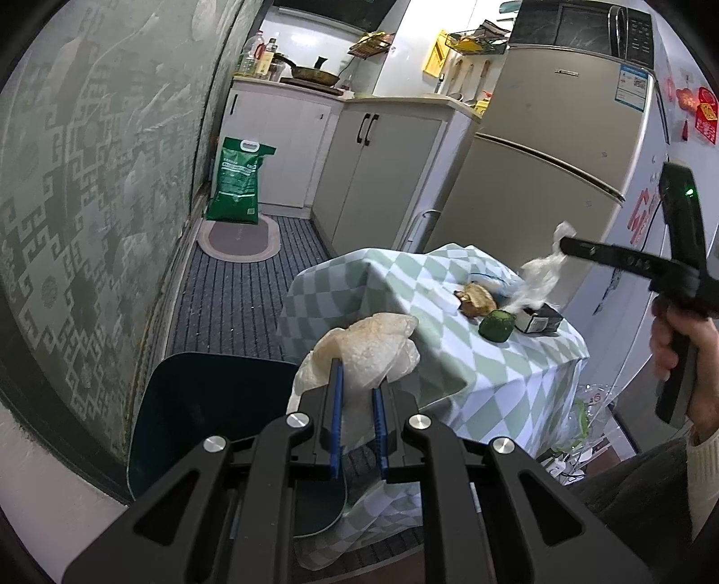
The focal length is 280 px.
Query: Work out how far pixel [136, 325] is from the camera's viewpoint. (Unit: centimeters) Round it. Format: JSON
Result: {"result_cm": 39}
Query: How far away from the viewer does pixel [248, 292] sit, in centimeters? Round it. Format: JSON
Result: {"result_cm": 87}
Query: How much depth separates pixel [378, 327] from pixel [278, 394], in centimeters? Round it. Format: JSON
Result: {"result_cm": 21}
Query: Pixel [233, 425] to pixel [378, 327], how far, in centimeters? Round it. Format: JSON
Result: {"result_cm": 36}
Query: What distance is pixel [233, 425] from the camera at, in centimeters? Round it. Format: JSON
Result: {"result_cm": 37}
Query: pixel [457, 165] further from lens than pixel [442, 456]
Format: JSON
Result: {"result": true}
